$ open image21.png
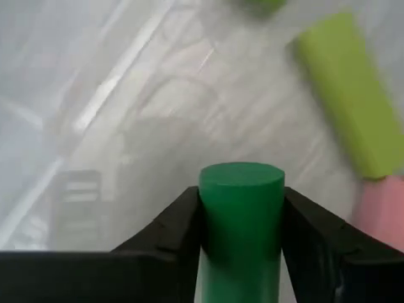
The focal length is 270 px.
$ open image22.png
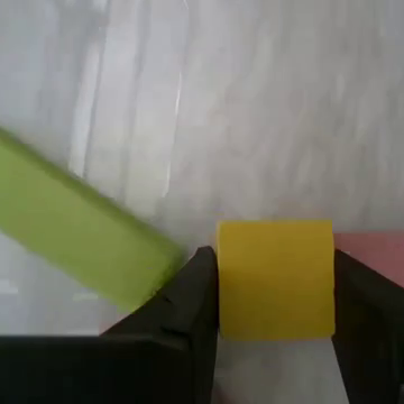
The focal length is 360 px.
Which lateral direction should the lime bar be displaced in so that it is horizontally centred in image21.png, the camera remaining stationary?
left

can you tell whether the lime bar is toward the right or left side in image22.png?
left

